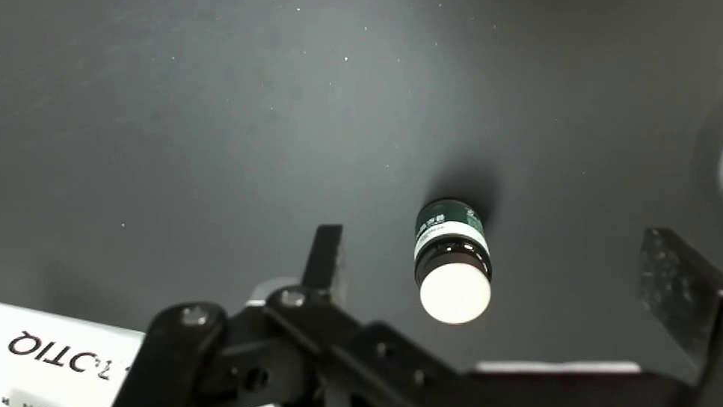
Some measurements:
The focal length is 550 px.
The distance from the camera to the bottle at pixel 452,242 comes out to 44.0 cm.
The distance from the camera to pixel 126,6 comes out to 47.7 cm.
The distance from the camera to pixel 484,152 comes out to 49.7 cm.
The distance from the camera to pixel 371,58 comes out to 47.4 cm.
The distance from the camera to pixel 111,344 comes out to 61.0 cm.
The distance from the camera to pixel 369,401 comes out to 8.9 cm.
